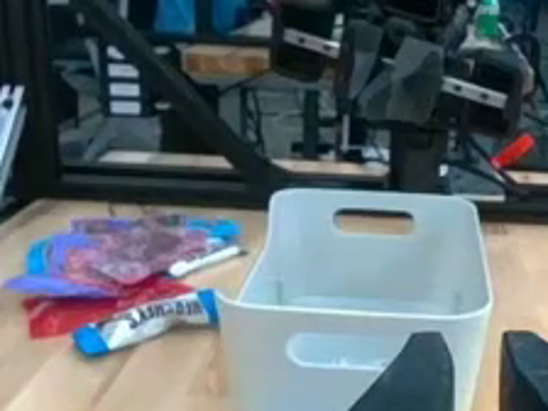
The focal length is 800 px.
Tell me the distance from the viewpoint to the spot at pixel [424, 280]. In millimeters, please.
553 millimeters.
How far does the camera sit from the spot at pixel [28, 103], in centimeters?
77.1 centimeters.
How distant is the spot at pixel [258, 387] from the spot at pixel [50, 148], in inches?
18.2 inches.
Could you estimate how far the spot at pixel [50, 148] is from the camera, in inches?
31.0 inches.
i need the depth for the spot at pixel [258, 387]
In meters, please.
0.396 meters.
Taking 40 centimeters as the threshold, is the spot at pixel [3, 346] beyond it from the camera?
Yes.
